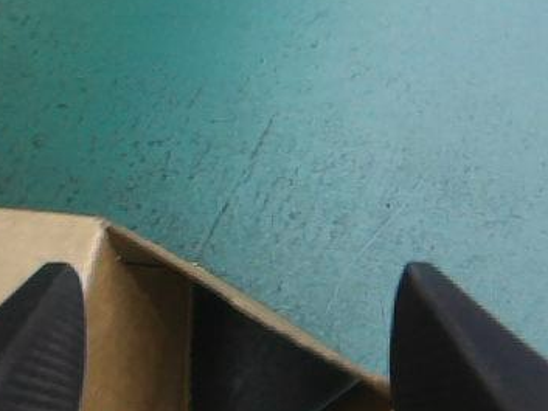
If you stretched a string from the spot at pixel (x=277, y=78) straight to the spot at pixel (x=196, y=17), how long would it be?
Somewhere around 64 millimeters.
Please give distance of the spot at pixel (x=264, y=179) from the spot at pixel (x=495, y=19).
The distance is about 166 millimeters.
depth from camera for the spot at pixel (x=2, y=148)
437 millimeters or so.
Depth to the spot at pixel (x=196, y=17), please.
That's 455 millimeters.
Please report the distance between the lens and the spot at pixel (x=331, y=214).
Estimated at 424 millimeters.
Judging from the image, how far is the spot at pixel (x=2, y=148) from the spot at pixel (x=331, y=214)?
Around 193 millimeters, point to point.
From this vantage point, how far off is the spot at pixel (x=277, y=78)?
Looks like 444 millimeters.
